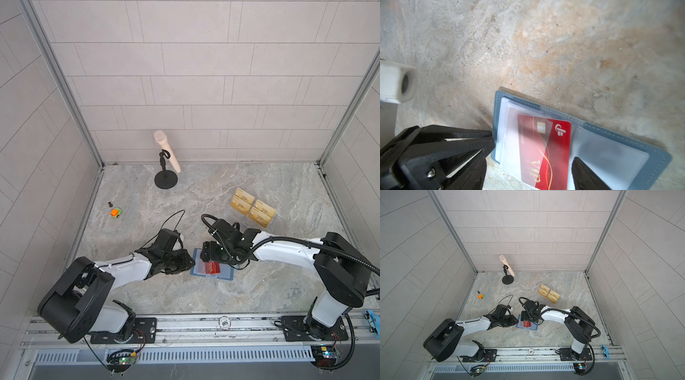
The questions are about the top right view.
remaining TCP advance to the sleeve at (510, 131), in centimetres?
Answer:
roughly 4.4 centimetres
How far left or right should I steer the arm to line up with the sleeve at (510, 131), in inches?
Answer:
left 0.8 inches
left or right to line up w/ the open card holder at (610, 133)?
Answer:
right
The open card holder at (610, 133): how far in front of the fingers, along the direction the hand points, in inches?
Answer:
roughly 0.3 inches
